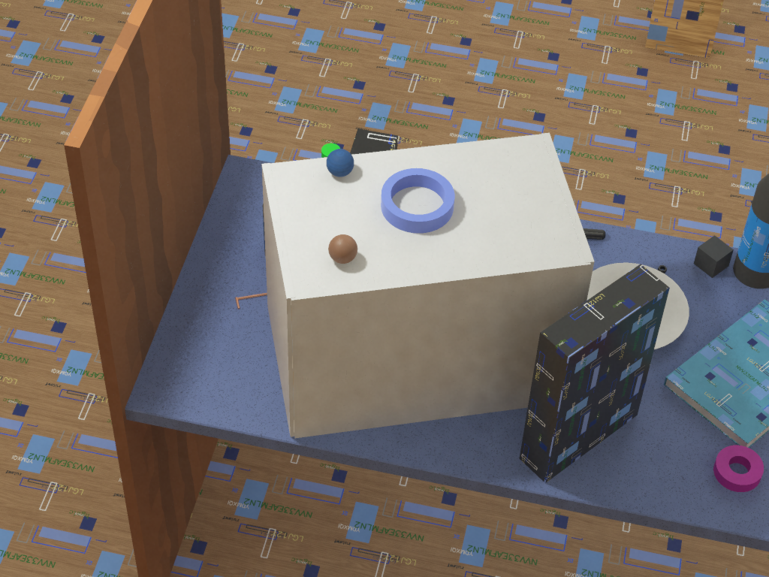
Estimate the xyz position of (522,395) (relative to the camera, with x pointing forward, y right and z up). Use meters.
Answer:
(2.418, 0.206, -0.160)

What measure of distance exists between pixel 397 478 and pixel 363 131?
2.726ft

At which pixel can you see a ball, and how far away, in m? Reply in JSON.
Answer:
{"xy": [342, 249], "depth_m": 2.166}

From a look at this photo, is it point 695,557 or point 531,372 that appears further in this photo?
point 695,557

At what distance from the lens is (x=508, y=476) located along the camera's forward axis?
236.4 centimetres

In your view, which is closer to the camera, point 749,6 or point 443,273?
point 443,273

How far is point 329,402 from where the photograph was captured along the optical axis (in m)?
2.343

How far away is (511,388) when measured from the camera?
2400 mm

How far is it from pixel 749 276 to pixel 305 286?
0.816 metres

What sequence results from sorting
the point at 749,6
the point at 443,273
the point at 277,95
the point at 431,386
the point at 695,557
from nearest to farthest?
the point at 443,273 < the point at 431,386 < the point at 695,557 < the point at 277,95 < the point at 749,6

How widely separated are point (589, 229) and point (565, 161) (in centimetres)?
101.4

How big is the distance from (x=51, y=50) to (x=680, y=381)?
1.988 metres

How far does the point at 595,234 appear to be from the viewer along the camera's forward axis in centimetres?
265.7

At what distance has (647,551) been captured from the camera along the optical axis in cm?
300.3

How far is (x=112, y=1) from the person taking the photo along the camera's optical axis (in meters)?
3.964

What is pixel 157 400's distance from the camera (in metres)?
2.434

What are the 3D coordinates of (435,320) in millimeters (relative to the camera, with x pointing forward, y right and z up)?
(2241, 71, -44)

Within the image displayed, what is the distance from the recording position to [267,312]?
2549 mm
